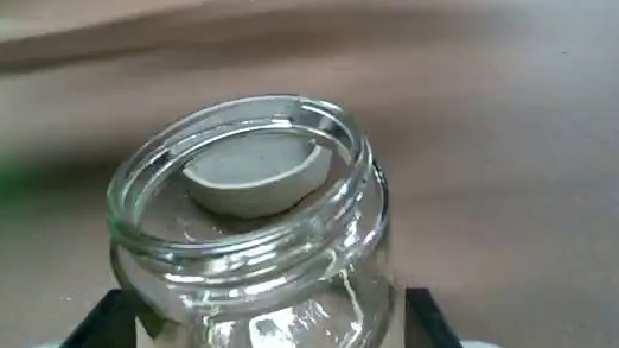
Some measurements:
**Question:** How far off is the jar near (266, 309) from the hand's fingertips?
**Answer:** 3.9 cm.

